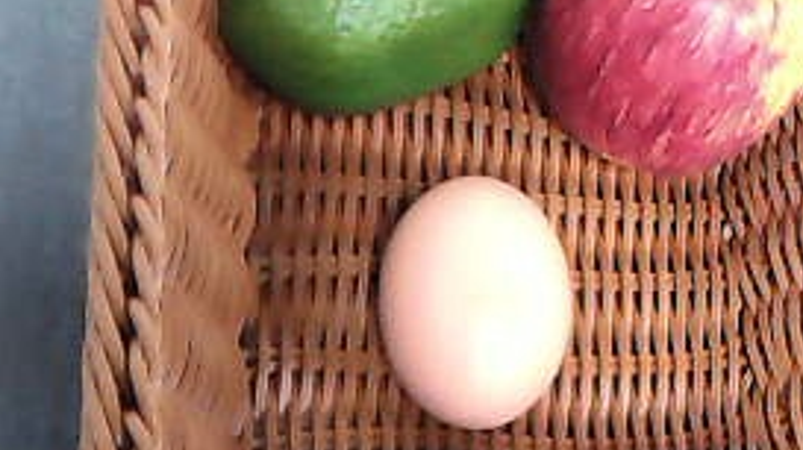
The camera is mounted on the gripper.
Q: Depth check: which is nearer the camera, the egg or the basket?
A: egg
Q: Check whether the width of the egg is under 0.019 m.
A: No
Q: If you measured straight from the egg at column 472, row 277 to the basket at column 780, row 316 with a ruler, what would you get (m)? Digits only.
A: 0.095
